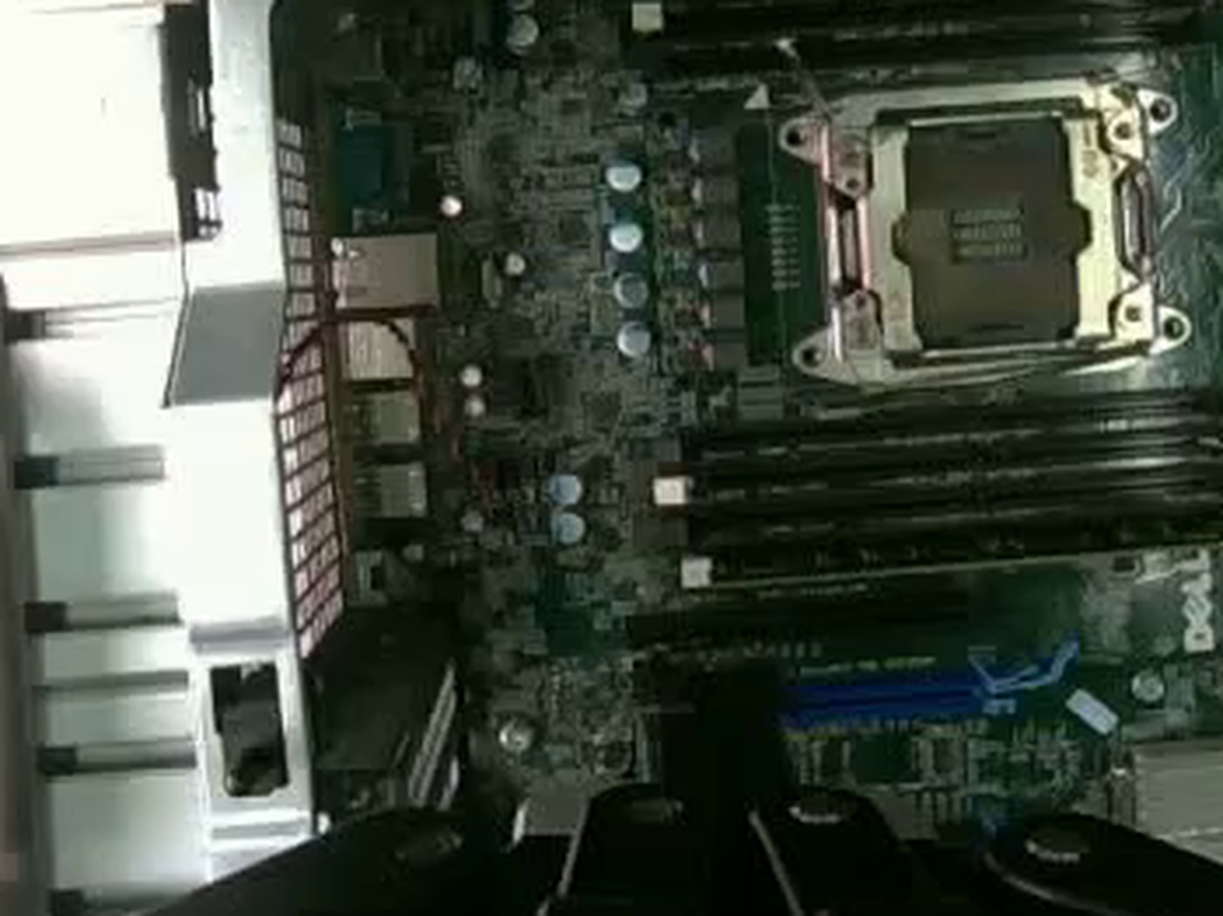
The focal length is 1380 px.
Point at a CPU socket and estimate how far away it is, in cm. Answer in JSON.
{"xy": [987, 208], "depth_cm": 35.1}
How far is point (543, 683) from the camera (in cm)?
35.6
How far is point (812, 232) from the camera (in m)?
0.35
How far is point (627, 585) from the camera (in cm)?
35.4
